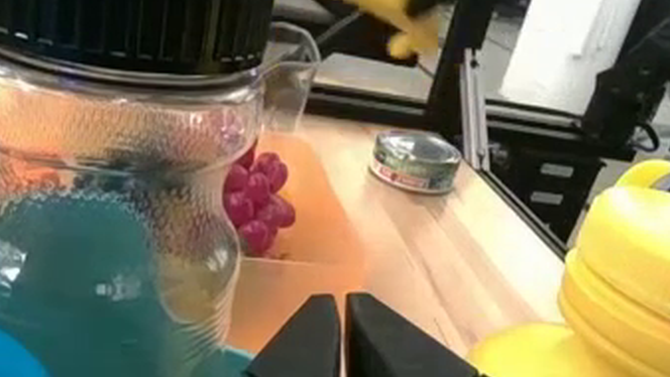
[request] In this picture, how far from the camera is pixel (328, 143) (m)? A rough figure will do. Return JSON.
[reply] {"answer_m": 0.68}
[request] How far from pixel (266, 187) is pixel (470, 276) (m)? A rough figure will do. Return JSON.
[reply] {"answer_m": 0.18}
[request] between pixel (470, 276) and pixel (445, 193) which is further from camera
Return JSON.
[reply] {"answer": "pixel (445, 193)"}
